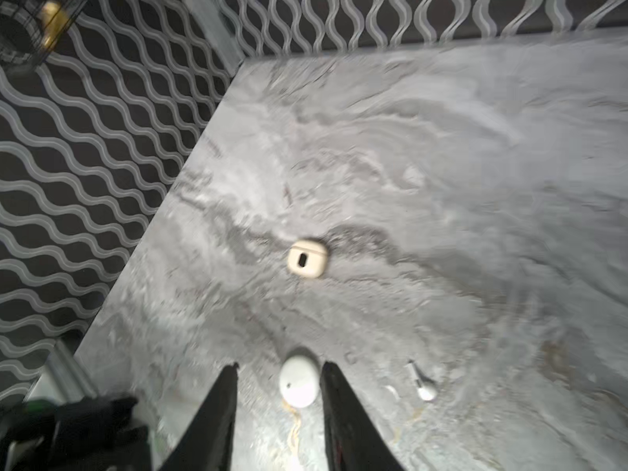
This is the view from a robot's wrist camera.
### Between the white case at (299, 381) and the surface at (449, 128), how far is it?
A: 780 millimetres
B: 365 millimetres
B

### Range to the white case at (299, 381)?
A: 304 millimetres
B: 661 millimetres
A

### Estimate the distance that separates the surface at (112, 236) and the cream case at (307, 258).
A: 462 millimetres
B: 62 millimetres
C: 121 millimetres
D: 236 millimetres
A

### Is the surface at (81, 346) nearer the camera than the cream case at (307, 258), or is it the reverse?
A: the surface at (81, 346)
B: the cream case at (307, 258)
B

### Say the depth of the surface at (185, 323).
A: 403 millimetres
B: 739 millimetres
A

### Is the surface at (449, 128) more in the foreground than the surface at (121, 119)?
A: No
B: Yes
B

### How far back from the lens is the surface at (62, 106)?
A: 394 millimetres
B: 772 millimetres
A

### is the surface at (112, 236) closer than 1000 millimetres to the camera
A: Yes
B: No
A

